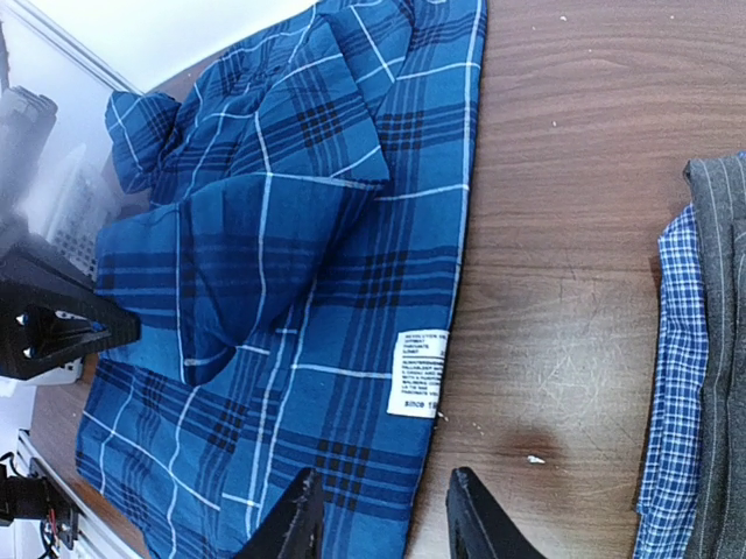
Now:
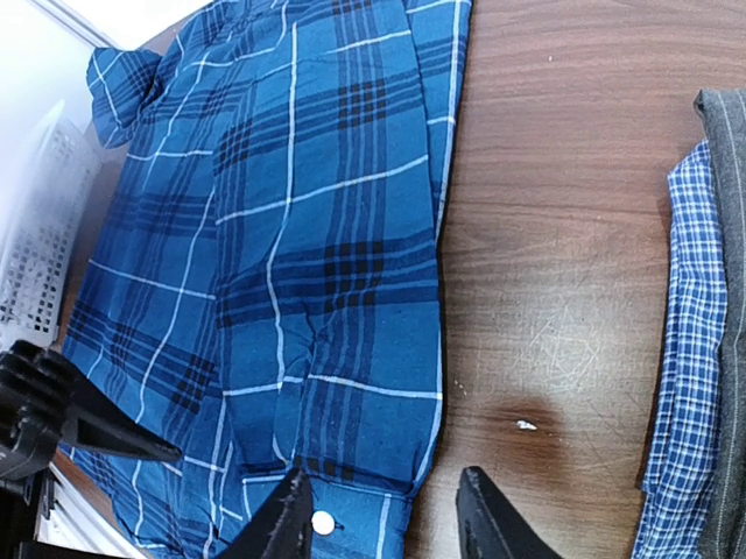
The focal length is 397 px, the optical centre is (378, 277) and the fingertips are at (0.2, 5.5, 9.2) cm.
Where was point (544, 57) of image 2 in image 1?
[549, 122]
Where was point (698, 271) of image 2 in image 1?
[684, 324]
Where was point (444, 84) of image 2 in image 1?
[458, 151]
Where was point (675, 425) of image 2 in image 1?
[663, 456]
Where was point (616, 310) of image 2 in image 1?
[612, 358]
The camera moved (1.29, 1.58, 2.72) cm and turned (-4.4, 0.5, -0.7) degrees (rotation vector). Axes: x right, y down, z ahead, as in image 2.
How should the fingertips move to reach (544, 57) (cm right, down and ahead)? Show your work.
Match in image 1: (549, 122)
Lens distortion: too large to triangulate
Depth by eye ≈ 21.7 cm
Right of the camera ≈ 10.9 cm
Down from the camera ≈ -14.5 cm
From the fingertips = (right, down, depth) - fingertips = (10.9, -14.5, 21.7) - (0.2, 5.5, 9.2) = (10.7, -20.0, 12.5) cm
Between the fingers? no
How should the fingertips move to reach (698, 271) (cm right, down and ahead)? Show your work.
Match in image 1: (684, 324)
Lens distortion: too large to triangulate
Depth by eye ≈ 13.4 cm
Right of the camera ≈ 14.0 cm
Down from the camera ≈ -0.2 cm
From the fingertips = (right, down, depth) - fingertips = (14.0, -0.2, 13.4) - (0.2, 5.5, 9.2) = (13.8, -5.7, 4.2) cm
Between the fingers? no
